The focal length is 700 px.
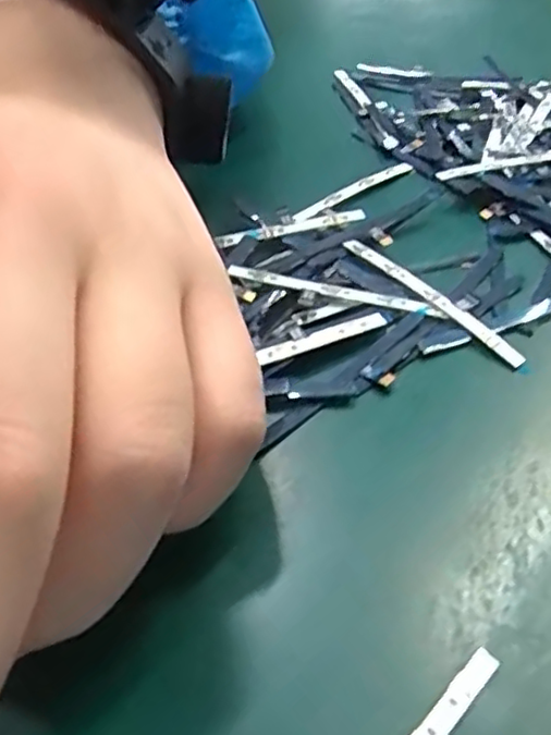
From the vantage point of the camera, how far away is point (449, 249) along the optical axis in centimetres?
19.2

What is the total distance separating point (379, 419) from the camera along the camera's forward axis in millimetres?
176

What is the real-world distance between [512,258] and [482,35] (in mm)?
329

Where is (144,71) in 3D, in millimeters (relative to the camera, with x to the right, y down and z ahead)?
(-32, -72, 178)

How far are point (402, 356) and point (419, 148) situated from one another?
0.100m

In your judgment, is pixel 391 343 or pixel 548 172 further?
pixel 548 172

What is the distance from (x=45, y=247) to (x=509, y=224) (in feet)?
0.460

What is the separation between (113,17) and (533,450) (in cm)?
13.8

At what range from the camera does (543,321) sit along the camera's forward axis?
0.550 ft

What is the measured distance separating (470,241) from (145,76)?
0.095m

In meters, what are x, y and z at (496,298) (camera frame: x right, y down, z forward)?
(0.056, -0.017, 0.175)

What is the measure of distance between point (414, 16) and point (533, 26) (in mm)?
97

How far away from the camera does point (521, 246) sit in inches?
7.50

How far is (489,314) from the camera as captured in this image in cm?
16.9

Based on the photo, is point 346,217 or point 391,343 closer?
point 391,343

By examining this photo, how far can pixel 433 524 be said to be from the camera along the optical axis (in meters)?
0.178

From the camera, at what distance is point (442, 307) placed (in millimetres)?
169

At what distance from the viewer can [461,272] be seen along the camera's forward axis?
0.599 feet

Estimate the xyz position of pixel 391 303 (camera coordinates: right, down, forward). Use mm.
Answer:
(29, -16, 171)

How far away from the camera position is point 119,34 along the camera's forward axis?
175 millimetres
